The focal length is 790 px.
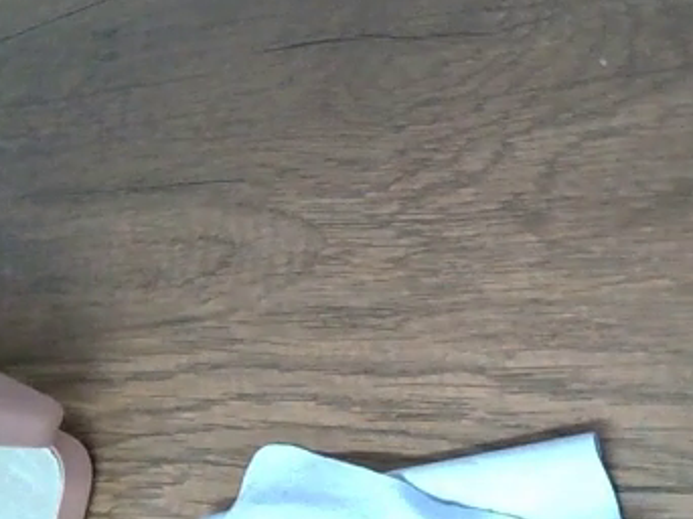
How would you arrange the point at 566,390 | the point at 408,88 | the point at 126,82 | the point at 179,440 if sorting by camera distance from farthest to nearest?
the point at 126,82 > the point at 179,440 > the point at 408,88 > the point at 566,390

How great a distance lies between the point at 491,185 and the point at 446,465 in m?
0.082

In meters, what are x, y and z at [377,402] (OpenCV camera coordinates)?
(0.010, 0.044, 0.241)

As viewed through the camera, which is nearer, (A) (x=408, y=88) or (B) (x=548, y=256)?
(B) (x=548, y=256)

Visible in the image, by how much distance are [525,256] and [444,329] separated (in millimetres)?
32

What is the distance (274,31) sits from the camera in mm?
280

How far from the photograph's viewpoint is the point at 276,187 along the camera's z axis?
0.890 ft

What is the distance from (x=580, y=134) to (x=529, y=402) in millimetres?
76

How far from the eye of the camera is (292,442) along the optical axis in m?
0.255

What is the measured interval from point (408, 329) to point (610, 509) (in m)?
0.079

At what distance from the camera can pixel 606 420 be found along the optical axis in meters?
0.204

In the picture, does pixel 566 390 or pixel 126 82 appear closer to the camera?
pixel 566 390

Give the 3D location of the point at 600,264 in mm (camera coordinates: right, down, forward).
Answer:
(70, 1, 211)

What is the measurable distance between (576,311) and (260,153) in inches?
4.83

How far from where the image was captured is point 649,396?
0.655 feet

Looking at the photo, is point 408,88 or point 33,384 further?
point 33,384

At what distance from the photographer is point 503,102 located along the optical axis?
233 mm

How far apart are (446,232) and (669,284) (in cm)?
6.7

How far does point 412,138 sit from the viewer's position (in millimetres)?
247

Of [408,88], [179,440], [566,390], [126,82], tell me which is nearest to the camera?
[566,390]

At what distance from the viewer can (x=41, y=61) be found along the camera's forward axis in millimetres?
341

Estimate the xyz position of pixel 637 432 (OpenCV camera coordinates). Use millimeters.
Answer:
(77, 46, 200)

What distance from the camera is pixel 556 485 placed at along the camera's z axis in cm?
20.7
